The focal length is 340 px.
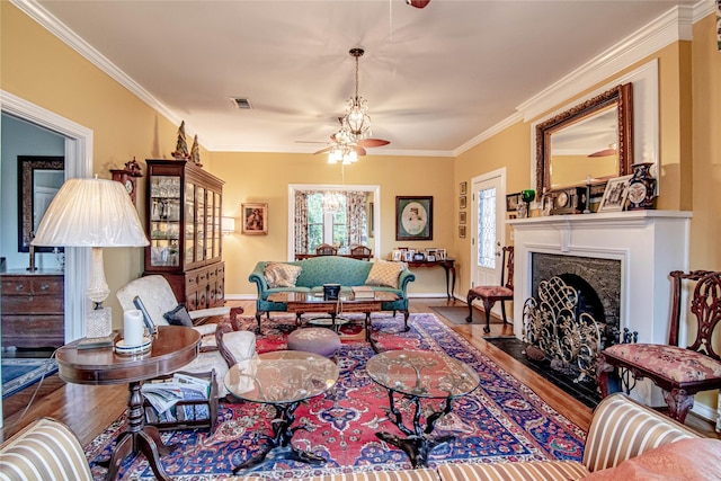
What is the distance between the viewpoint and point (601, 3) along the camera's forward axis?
237 centimetres

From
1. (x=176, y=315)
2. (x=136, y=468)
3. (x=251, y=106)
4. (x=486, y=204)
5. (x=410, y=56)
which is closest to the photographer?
(x=136, y=468)

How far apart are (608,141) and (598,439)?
280 cm

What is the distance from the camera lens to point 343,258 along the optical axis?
18.4ft

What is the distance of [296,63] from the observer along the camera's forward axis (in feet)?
10.5

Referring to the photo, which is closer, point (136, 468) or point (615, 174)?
point (136, 468)

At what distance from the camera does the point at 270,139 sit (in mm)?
5816

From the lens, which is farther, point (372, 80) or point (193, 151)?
point (193, 151)

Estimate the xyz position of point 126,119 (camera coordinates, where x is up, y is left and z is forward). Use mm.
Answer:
(1301, 2523, 3646)

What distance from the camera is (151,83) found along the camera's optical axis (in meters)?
3.72

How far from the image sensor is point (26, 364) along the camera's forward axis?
3.22 metres

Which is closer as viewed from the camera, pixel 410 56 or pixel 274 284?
pixel 410 56

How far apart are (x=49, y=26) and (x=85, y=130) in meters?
0.76

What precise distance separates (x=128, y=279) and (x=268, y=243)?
288 centimetres

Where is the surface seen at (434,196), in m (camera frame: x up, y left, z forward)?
(0.87, -1.47, 6.72)

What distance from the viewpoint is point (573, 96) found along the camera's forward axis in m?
3.53

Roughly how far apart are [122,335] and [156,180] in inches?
105

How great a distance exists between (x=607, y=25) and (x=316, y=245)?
7646 mm

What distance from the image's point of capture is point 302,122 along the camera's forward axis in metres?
4.87

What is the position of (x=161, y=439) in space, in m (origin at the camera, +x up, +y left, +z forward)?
(-1.21, 1.20, 2.04)

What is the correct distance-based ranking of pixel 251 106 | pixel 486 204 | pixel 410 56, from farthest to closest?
pixel 486 204 → pixel 251 106 → pixel 410 56

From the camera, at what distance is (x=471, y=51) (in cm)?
297

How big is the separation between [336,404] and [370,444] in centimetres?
53
